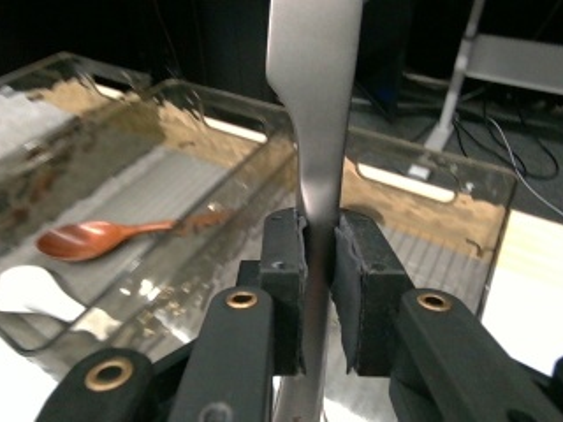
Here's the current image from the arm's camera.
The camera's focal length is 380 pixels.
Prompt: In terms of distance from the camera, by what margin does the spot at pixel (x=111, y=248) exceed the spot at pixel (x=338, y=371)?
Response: 8.3 cm

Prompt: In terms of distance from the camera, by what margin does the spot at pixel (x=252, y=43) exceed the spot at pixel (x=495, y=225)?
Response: 107.0 cm

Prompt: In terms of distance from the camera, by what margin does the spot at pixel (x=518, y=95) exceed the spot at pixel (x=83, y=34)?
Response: 56.6 cm

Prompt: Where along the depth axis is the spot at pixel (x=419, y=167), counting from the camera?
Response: 29.8 cm

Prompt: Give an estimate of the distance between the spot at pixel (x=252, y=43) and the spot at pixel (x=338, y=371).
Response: 130.9 cm

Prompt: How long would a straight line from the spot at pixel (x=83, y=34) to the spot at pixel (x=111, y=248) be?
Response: 96.3 cm

